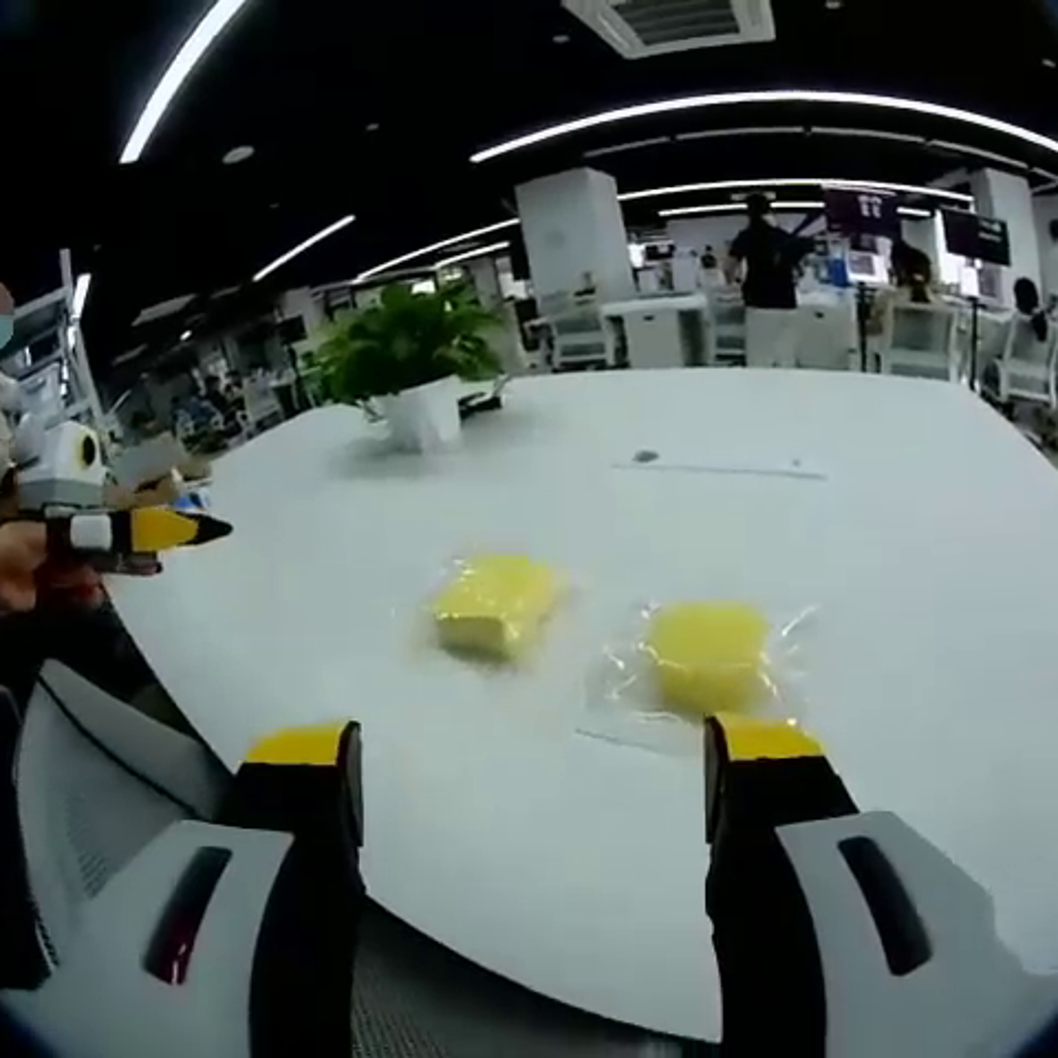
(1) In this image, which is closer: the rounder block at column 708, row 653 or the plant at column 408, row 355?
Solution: Should be the rounder block.
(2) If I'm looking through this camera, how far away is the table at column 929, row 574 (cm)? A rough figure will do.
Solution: Its depth is about 31 cm.
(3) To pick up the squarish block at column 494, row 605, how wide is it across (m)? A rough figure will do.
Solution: I'd estimate 0.09 m.
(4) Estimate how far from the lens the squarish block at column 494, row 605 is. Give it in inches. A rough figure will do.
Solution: The squarish block at column 494, row 605 sits about 14 in away.
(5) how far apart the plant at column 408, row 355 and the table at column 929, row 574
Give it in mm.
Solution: Close to 810 mm.
